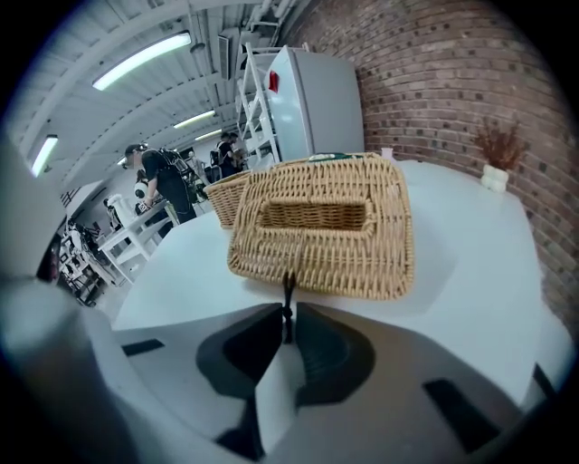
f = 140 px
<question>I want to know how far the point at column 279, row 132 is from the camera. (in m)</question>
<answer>1.04 meters.</answer>
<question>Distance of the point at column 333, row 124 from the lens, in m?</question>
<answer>0.77 meters.</answer>
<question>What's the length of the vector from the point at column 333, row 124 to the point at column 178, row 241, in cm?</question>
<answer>108 centimeters.</answer>
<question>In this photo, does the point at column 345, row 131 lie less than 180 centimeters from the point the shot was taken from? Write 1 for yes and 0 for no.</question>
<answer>1</answer>
